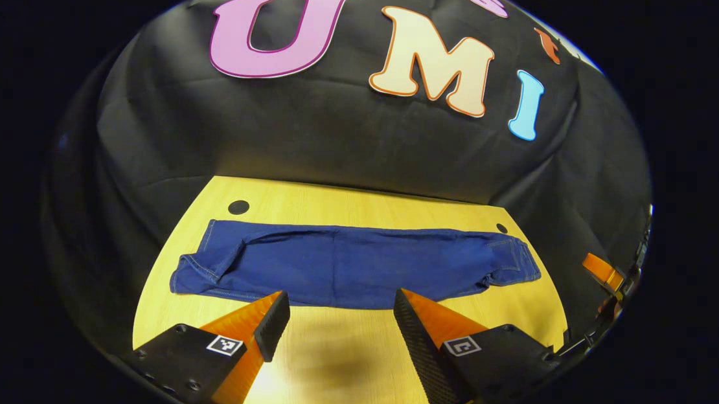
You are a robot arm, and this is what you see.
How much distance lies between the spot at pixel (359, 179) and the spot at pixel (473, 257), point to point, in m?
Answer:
0.392 m
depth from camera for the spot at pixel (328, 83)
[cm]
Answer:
36.1 cm
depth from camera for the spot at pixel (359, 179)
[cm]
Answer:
57.5 cm
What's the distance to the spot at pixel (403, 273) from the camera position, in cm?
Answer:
39.7 cm
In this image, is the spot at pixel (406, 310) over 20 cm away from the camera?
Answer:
no
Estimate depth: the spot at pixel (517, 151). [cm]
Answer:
54.9 cm
